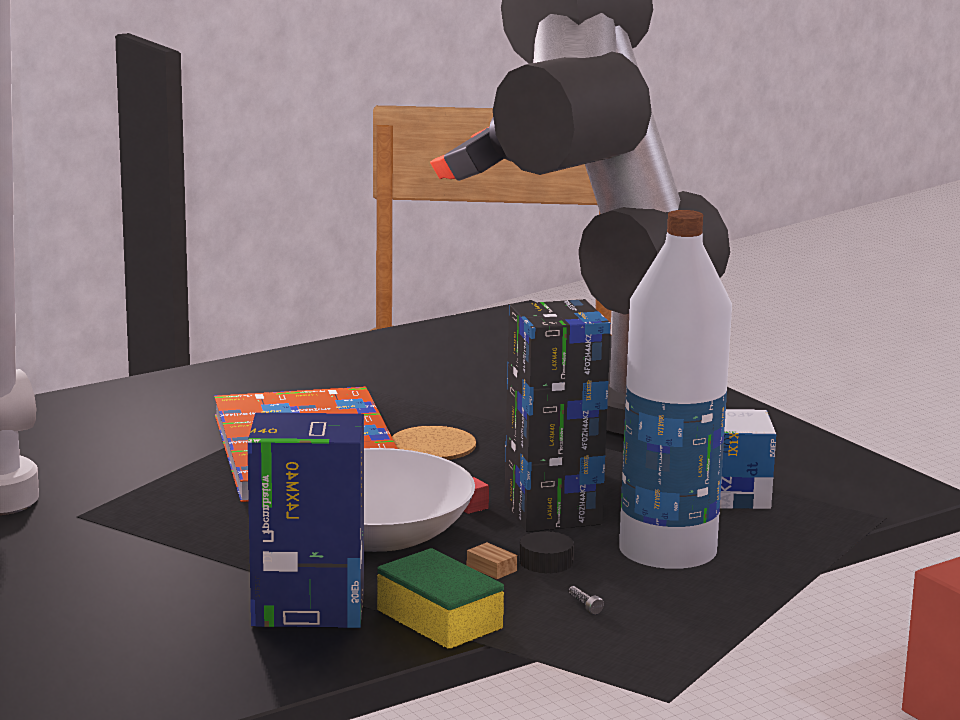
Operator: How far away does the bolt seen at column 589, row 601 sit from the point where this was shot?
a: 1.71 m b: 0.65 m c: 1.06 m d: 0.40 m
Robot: a
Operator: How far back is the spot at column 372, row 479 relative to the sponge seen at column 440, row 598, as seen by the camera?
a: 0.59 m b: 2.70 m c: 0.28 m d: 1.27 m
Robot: c
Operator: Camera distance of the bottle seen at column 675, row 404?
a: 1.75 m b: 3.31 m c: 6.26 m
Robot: a
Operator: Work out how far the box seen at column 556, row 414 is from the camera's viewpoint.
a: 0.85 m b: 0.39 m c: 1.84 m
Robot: c
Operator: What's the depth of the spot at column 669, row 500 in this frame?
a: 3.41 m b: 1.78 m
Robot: b
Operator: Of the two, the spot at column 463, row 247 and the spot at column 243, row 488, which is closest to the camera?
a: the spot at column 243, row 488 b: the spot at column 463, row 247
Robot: a
